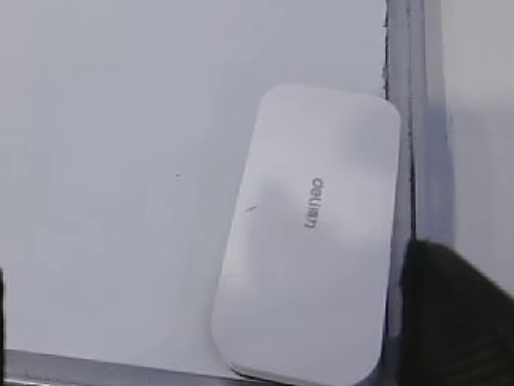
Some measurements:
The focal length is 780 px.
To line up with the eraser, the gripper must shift right.
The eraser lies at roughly 30.5cm from the camera.
